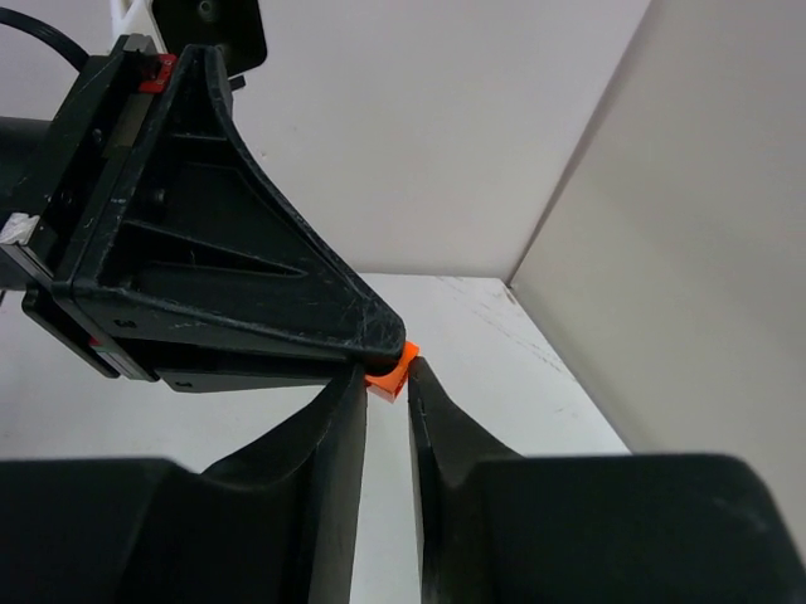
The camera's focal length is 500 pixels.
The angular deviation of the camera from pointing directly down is 55°.
